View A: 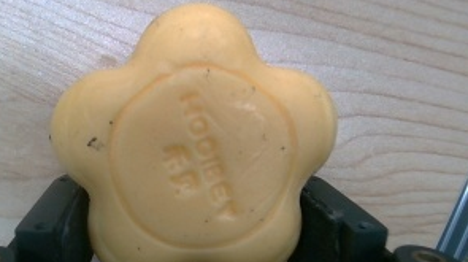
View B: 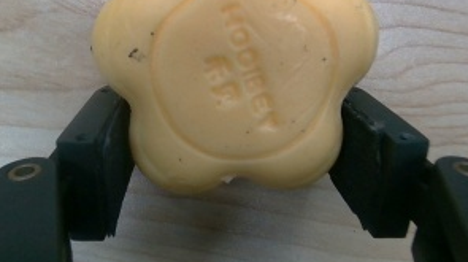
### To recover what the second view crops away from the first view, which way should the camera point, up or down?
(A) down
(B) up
(B) up

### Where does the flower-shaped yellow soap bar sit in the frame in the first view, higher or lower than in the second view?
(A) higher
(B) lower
(B) lower

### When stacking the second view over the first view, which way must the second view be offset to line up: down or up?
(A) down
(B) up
(A) down

